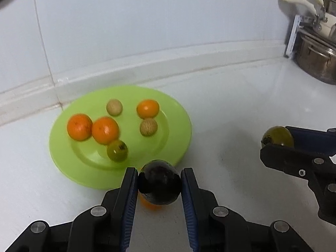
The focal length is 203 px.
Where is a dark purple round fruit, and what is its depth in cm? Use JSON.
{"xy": [160, 187], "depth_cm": 10.5}
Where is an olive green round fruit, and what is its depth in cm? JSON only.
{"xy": [277, 136], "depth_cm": 13.9}
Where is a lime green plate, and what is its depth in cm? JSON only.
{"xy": [175, 109], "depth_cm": 33.0}
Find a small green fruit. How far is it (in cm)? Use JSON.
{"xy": [117, 151], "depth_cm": 25.2}
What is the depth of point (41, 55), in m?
0.307
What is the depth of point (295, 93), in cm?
41.6
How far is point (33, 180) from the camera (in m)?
0.241
